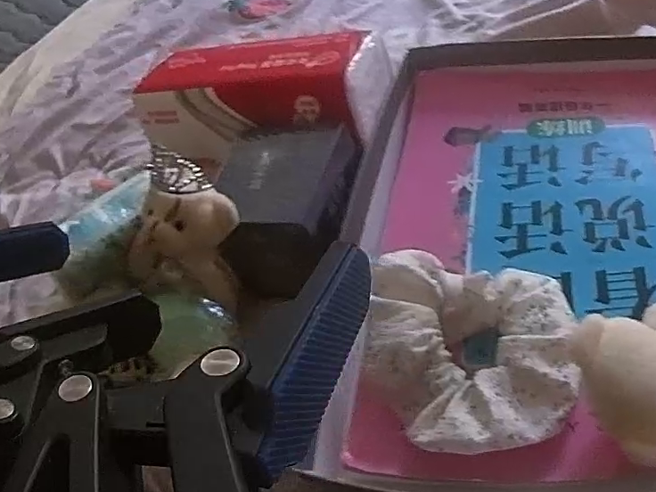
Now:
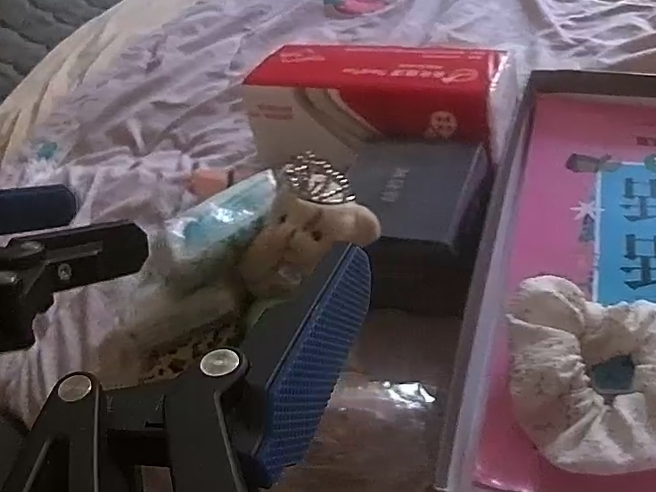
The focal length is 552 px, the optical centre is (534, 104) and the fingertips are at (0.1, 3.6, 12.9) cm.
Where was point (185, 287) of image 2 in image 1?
[82, 287]
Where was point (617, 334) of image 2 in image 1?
[477, 305]
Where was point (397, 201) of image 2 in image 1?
[262, 188]
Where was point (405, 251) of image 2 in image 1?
[272, 236]
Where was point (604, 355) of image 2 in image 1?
[467, 328]
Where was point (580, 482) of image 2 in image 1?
[448, 463]
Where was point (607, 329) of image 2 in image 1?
[466, 300]
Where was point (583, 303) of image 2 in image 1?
[441, 275]
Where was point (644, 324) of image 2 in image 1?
[506, 293]
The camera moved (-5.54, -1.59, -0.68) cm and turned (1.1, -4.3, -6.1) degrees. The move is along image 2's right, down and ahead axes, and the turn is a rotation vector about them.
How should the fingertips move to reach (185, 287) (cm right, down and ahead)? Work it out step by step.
In image 1: (82, 287)
Lens distortion: too large to triangulate
Estimated depth: about 22.9 cm
Right of the camera: about -17.8 cm
Down from the camera: about 9.3 cm
Offset = (right, down, depth) - fingertips = (-17.8, 9.3, 22.9) - (0.1, 3.6, 12.9) = (-17.9, 5.7, 10.0) cm
Between the fingers? no
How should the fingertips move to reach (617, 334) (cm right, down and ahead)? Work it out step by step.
In image 1: (477, 305)
Lens distortion: too large to triangulate
Estimated depth: about 23.8 cm
Right of the camera: about 3.8 cm
Down from the camera: about 10.6 cm
Offset = (right, down, depth) - fingertips = (3.8, 10.6, 23.8) - (0.1, 3.6, 12.9) = (3.7, 7.0, 10.9) cm
Between the fingers? no
